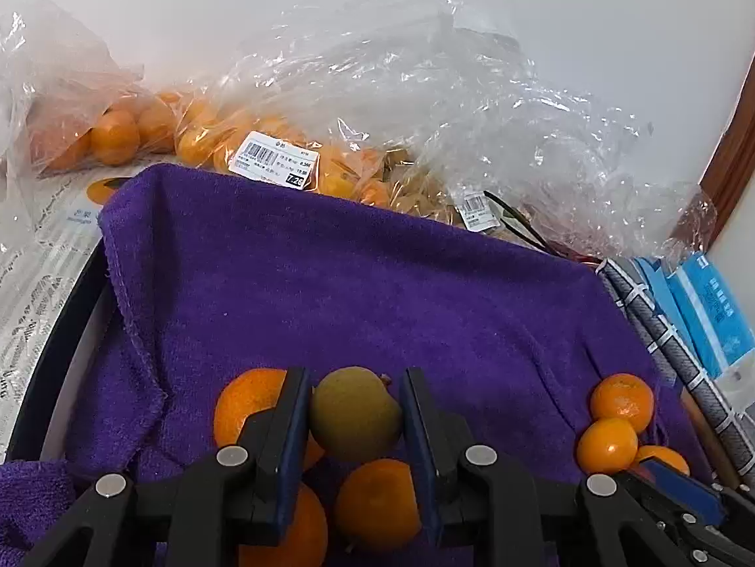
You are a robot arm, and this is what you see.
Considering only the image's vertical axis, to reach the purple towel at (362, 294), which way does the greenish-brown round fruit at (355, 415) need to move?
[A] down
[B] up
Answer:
B
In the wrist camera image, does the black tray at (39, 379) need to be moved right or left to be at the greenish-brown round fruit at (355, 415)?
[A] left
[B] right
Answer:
B
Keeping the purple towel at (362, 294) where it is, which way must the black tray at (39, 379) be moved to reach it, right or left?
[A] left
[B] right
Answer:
B
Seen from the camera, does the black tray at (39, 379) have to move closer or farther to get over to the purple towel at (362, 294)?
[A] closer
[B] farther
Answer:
B
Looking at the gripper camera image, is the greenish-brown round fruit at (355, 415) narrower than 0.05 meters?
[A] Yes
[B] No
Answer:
A
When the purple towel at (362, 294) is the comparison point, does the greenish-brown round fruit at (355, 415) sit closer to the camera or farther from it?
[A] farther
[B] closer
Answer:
B
